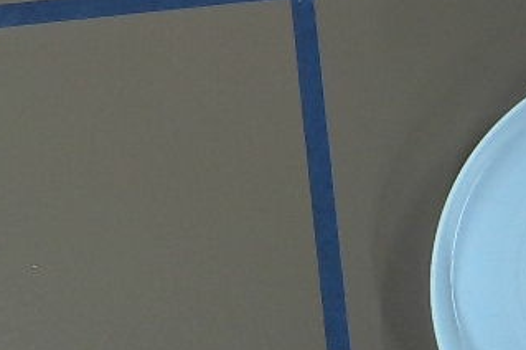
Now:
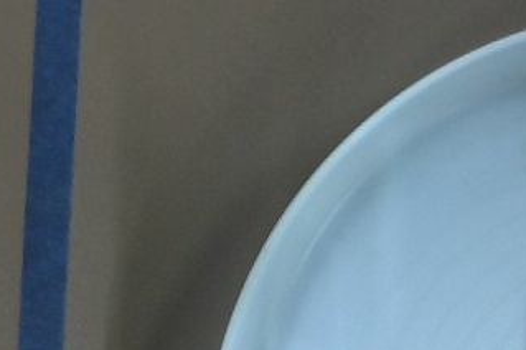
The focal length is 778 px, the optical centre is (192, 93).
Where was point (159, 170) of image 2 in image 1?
[377, 177]
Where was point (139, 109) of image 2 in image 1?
[362, 146]
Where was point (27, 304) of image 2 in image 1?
[319, 257]
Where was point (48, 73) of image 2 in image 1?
[312, 135]
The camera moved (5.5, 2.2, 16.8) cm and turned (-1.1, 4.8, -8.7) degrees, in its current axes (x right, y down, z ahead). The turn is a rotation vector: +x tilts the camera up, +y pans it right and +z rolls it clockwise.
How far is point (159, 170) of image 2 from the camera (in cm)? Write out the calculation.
Same point in image 1: (377, 177)
Lens distortion: small
Corrected for the turn = (377, 177) rotated by (1.1, -4.8, 8.7) degrees = (296, 182)
Disparity in x = 296 - 159 = 137 px
Pixels from centre = 296 - 192 = 104 px
Depth = (focal length * move right - pixels from centre * move ahead) / disparity = (778 * 5.5 - 104 * 16.8) / 137 = (4279 - 1747.2) / 137 = 2531.8 / 137 = 18.5 cm
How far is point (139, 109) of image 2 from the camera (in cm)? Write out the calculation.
Same point in image 1: (362, 146)
Lens distortion: small
Corrected for the turn = (362, 146) rotated by (1.1, -4.8, 8.7) degrees = (286, 150)
Disparity in x = 286 - 139 = 147 px
Pixels from centre = 286 - 192 = 94 px
Depth = (focal length * move right - pixels from centre * move ahead) / disparity = (778 * 5.5 - 94 * 16.8) / 147 = (4279 - 1579.2) / 147 = 2699.8 / 147 = 18.4 cm
